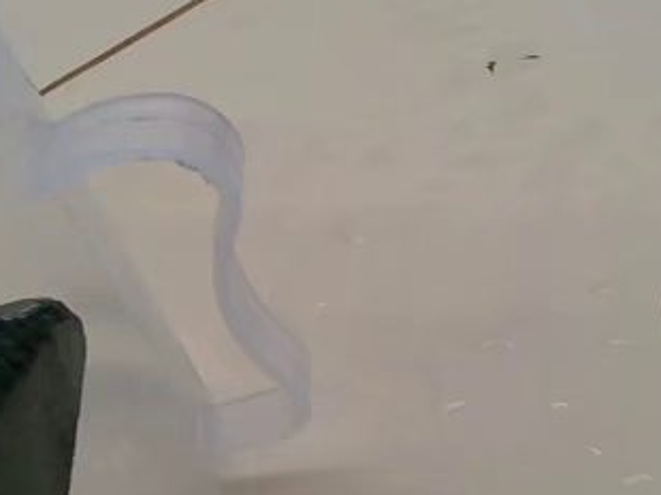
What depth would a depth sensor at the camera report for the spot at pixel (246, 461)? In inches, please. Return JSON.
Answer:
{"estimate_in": 7.1}
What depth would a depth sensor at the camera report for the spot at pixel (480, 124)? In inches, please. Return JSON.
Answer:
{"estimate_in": 9.3}
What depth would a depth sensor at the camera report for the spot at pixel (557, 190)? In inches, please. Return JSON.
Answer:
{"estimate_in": 8.3}
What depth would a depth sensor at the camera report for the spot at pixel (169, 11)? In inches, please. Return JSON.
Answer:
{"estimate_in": 12.2}
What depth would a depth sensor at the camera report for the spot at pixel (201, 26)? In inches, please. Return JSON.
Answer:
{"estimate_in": 11.7}
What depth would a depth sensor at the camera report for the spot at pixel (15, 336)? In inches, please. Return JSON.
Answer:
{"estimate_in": 3.1}
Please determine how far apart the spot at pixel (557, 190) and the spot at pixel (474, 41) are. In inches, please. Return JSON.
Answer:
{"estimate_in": 2.9}
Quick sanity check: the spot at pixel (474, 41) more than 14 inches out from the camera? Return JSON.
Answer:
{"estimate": false}
